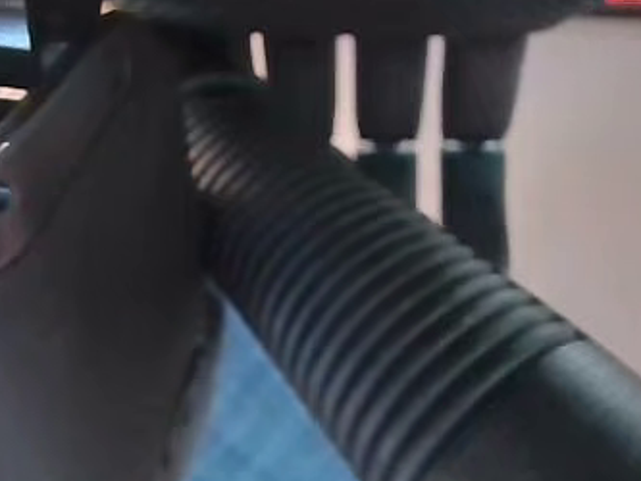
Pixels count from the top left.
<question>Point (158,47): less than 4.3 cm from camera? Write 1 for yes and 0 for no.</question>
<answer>0</answer>
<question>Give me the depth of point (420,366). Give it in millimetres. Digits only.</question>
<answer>62</answer>
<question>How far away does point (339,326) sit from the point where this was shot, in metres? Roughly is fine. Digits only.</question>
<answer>0.07</answer>
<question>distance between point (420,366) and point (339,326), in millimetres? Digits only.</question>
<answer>11</answer>
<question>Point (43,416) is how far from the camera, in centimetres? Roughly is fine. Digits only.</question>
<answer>7</answer>
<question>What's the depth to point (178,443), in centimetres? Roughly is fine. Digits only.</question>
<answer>9</answer>
